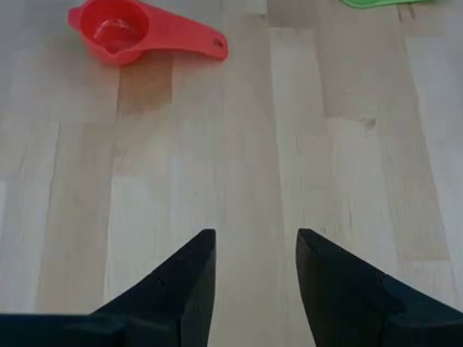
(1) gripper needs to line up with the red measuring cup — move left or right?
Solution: Left
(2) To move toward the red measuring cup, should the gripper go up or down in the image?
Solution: Up
